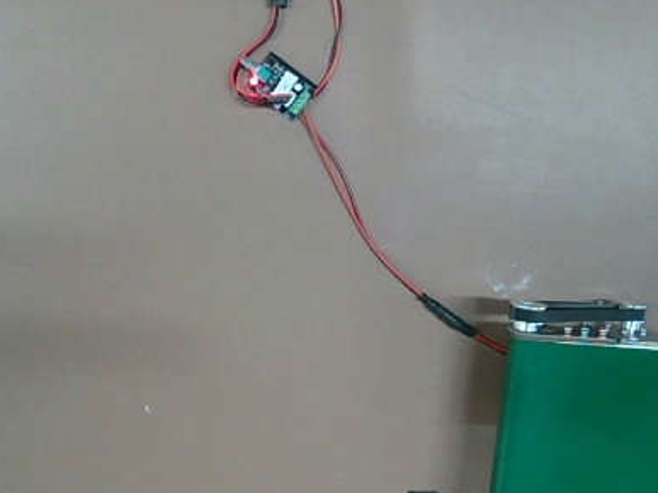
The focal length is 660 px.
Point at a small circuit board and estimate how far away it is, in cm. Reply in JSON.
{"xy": [276, 75], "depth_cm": 54.3}
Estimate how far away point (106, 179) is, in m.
0.566
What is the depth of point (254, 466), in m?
0.608
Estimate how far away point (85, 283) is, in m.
0.581
